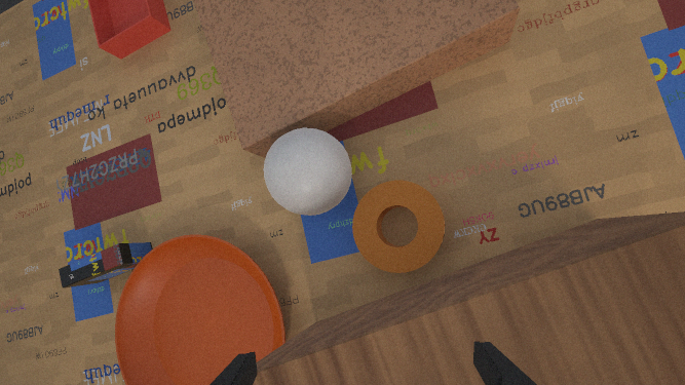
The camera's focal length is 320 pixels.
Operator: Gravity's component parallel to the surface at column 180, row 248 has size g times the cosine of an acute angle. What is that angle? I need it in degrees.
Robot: Approx. 45°
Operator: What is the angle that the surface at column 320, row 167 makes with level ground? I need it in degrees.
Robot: Approx. 39°
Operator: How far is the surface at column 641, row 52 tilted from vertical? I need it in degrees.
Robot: Approx. 90°
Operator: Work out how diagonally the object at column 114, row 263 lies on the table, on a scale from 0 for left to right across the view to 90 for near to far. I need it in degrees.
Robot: Approx. 19°
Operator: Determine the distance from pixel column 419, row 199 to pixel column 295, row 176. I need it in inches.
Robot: Approx. 3.6 inches
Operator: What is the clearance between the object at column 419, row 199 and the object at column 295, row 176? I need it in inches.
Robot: Approx. 0.5 inches
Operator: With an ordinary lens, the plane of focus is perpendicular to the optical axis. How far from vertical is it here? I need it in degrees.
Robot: Approx. 70°
